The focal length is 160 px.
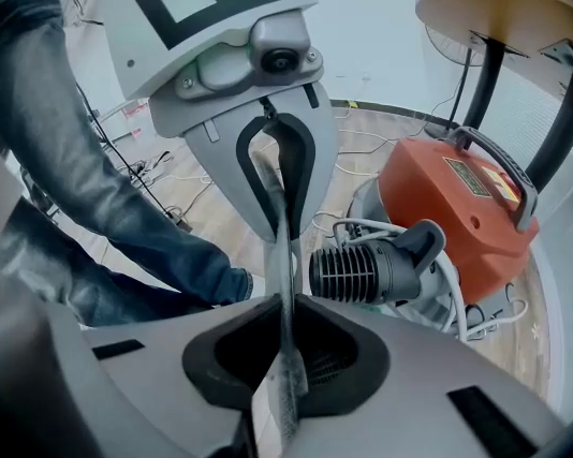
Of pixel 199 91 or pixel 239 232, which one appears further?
pixel 239 232

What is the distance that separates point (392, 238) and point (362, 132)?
1.267m

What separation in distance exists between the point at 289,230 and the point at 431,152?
0.580ft

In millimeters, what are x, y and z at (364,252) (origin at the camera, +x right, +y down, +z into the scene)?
(70, 22, 136)

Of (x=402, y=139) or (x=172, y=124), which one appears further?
(x=402, y=139)

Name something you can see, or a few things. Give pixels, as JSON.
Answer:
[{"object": "round wooden table", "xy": [502, 5]}]

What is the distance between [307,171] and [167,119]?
110 millimetres

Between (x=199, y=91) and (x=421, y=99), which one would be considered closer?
(x=199, y=91)

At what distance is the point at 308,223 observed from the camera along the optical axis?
0.447ft

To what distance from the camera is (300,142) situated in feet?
0.366

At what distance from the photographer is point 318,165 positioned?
0.386ft

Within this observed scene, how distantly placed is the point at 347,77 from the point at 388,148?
3.098 ft

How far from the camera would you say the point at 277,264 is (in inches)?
4.57

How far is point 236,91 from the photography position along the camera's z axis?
8.6 cm

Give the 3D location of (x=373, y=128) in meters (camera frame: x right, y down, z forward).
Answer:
(0.721, -0.819, 1.076)

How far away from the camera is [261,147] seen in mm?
1011

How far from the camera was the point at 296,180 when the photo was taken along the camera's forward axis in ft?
0.410

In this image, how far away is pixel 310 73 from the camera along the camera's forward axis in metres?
0.087
